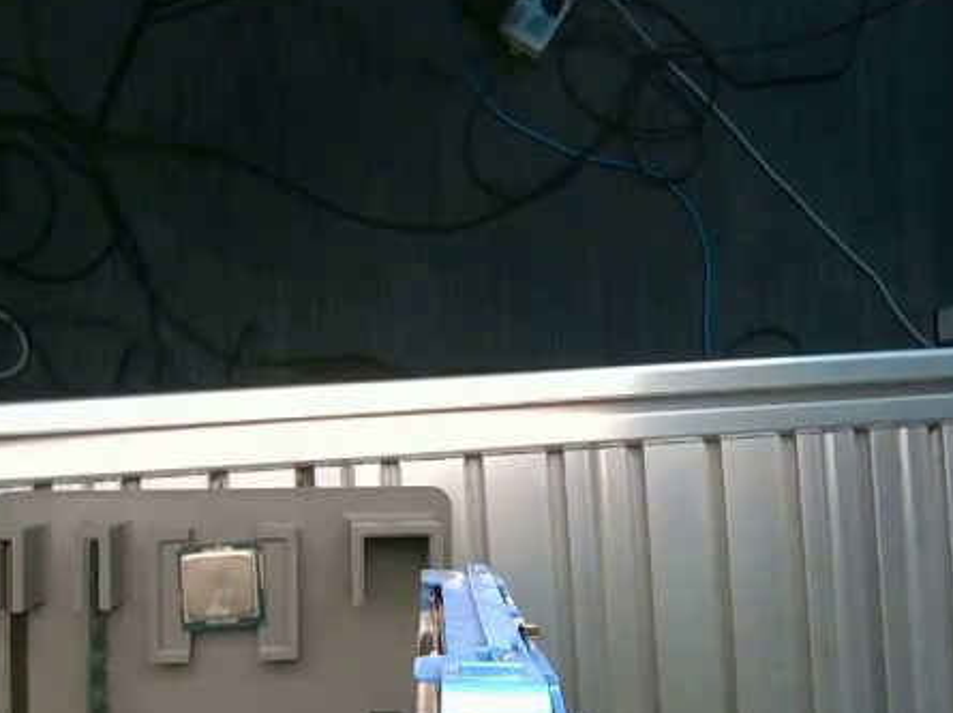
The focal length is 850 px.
**Question:** Which of the disk or the processor chip at pixel [217, 585] would come nearer the other if slid leftward in the camera's view?
**Answer:** The disk.

**Question:** Measuring how far the processor chip at pixel [217, 585] is from the disk, with the tape's end hooked on the processor chip at pixel [217, 585], which way does the tape run across the photo: right or left?
**Answer:** Right.

**Question:** In a depth map from this camera where larger values mean farther, would the disk have a smaller value than the processor chip at pixel [217, 585]?
**Answer:** Yes.

